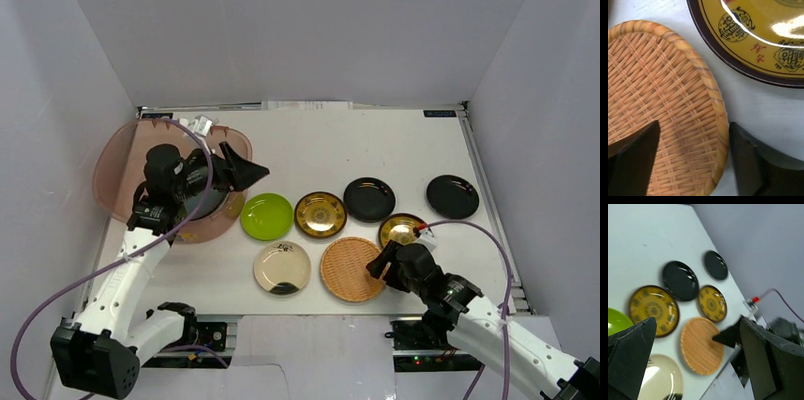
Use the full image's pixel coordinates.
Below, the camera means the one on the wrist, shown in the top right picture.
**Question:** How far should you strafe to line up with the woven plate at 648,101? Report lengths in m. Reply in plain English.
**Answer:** It's 0.046 m to the left.

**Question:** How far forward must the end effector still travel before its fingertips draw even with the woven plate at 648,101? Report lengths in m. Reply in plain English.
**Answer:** Estimated 0.034 m.

